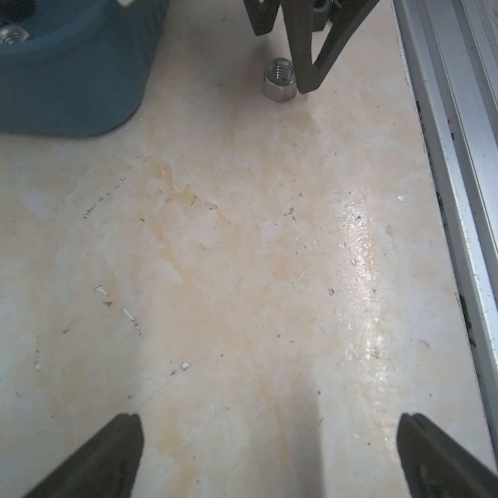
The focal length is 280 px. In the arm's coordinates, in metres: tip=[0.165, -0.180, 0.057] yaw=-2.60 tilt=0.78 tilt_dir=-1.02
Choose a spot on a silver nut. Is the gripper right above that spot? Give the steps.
Silver nut: at (278, 73)
Spot straight below the gripper: (262, 401)
Offset right in the picture ≈ 0.012 m
Offset up in the picture ≈ 0.194 m
Picture right, in the arm's axes = (cos(yaw), sin(yaw)) = (cos(-2.60), sin(-2.60)) = (-0.857, -0.516)
Picture up, in the arm's axes = (-sin(yaw), cos(yaw)) = (0.516, -0.857)
Move = offset right × picture right + offset up × picture up = 0.012 × (-0.857, -0.516) + 0.194 × (0.516, -0.857) = (0.090, -0.172) m
Goal = tip + move = (0.165, -0.180) + (0.090, -0.172) = (0.255, -0.352) m
Distance to move = √(0.090² + (-0.172)²) = 0.194 m
Lined up (within 0.02 m)? 0.194 ≥ 0.02, so no
